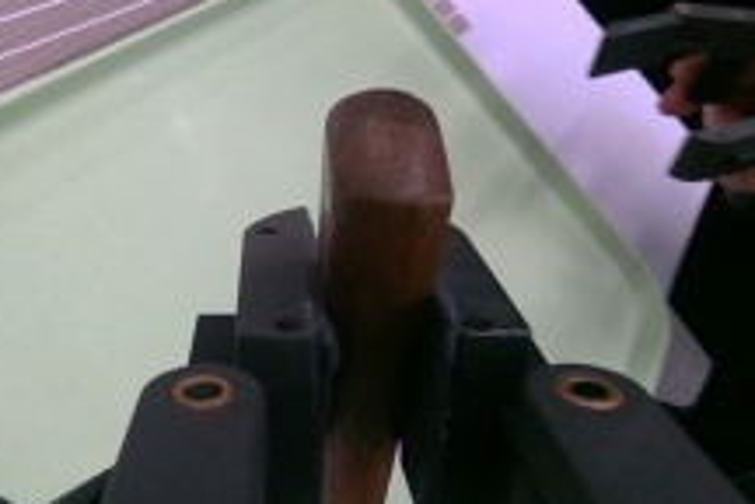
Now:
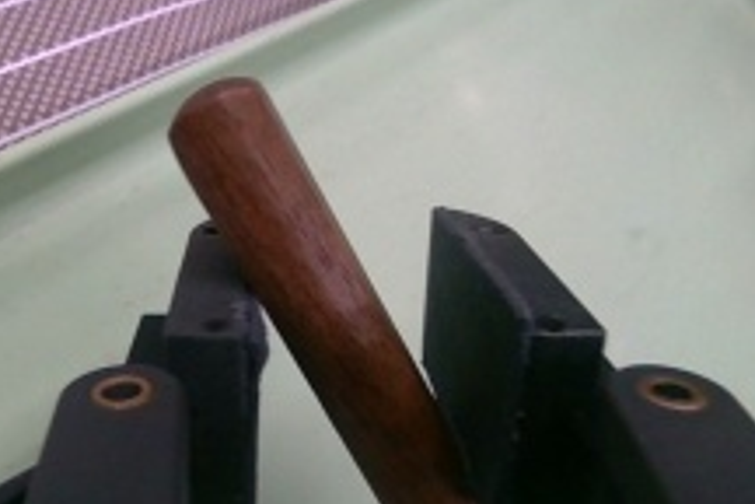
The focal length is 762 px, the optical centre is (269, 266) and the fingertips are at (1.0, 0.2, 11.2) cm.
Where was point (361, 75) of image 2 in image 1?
[100, 111]
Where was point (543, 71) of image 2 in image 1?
[244, 103]
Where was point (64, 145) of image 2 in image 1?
out of view
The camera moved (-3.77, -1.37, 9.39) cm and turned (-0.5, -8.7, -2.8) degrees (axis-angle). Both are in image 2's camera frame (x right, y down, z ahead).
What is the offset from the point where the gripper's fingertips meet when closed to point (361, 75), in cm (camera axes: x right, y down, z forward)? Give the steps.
In image 1: (100, 111)
Lens distortion: small
Without the rotation = (100, 111) rotated by (0.5, 8.7, 2.8) degrees = (226, 102)
Disparity in x = 226 - 361 = -135 px
Pixels from centre = 226 - 269 = -43 px
Depth = (focal length × move right - pixels from centre × move ahead) / disparity = (762 × (-3.77) - (-43) × 9.39) / (-135) = (-2872.74 - (-403.77)) / (-135) = -2468.97 / (-135) = 18.3 cm
Right of the camera = (x - centre x) × depth / focal length = (361 - 269) × 18.3 / 762 = 2.2 cm
Down from the camera = (y - centre y) × depth / focal length = (75 - 266) × 18.3 / 762 = -4.6 cm
Offset = (right, down, depth) - fingertips = (2.2, -4.6, 18.3) - (1.0, 0.2, 11.2) = (1.2, -4.8, 7.1) cm
Between the fingers? no
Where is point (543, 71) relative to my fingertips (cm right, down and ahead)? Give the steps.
In image 1: (244, 103)
Lens distortion: small
Without the rotation = (244, 103) rotated by (0.5, 8.7, 2.8) degrees = (368, 97)
Disparity in x = 368 - 543 = -175 px
Pixels from centre = 368 - 269 = 99 px
Depth = (focal length × move right - pixels from centre × move ahead) / disparity = (762 × (-3.77) - 99 × 9.39) / (-175) = (-2872.74 - 929.61) / (-175) = -3802.35 / (-175) = 21.7 cm
Right of the camera = (x - centre x) × depth / focal length = (543 - 269) × 21.7 / 762 = 7.8 cm
Down from the camera = (y - centre y) × depth / focal length = (71 - 266) × 21.7 / 762 = -5.6 cm
Offset = (right, down, depth) - fingertips = (7.8, -5.6, 21.7) - (1.0, 0.2, 11.2) = (6.8, -5.8, 10.5) cm
Between the fingers? no
